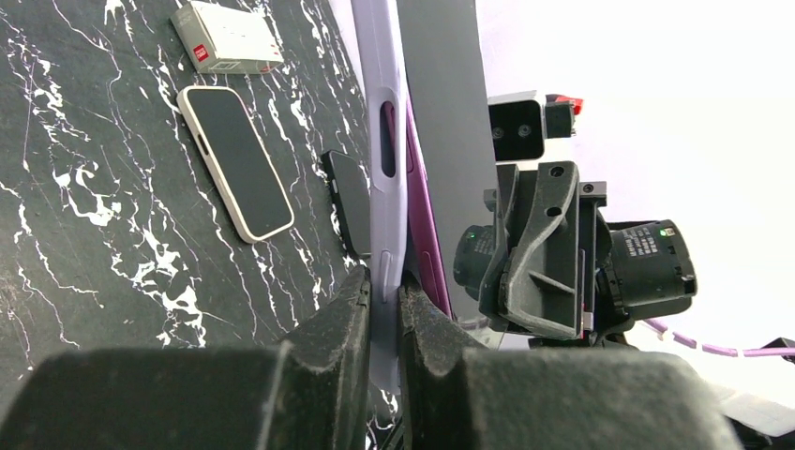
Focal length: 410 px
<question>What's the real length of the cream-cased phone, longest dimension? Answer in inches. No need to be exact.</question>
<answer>6</answer>
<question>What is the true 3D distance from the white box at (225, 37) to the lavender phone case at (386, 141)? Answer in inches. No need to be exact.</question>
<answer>14</answer>
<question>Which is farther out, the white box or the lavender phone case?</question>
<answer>white box</answer>
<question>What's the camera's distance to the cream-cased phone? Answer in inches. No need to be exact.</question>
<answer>15</answer>
